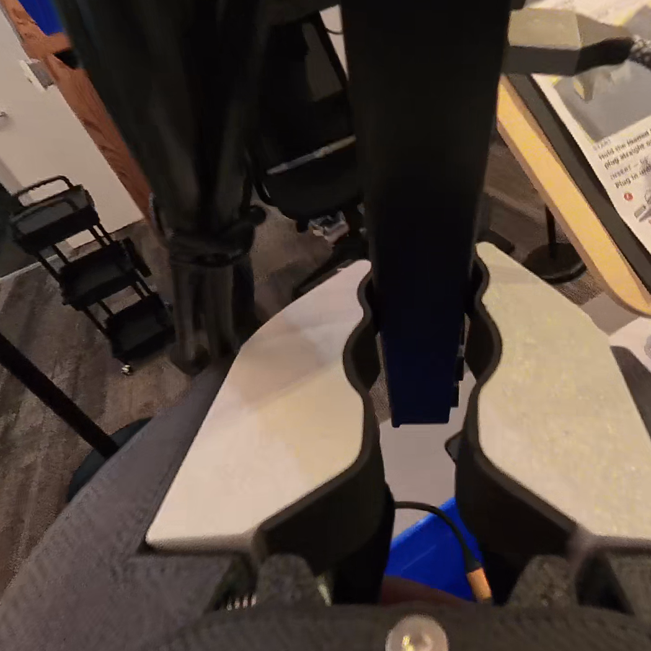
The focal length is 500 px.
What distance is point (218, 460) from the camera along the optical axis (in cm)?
7.8

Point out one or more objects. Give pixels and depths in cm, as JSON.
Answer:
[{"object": "grey plug", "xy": [553, 40], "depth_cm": 9.0}, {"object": "long black hub", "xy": [424, 28], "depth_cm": 6.1}]

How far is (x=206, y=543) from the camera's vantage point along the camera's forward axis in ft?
0.222

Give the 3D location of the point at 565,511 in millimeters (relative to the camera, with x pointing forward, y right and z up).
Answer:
(61, 32, -24)

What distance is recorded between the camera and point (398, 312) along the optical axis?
0.360ft

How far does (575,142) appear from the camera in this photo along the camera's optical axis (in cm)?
31.1

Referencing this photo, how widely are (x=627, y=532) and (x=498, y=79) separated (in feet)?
0.206

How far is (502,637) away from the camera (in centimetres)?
4.9

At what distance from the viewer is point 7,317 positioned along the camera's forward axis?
10.949 feet

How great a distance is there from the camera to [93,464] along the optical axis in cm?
182.8

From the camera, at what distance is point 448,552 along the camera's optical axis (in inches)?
13.71

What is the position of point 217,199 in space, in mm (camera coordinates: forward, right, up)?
(80, -15, 19)
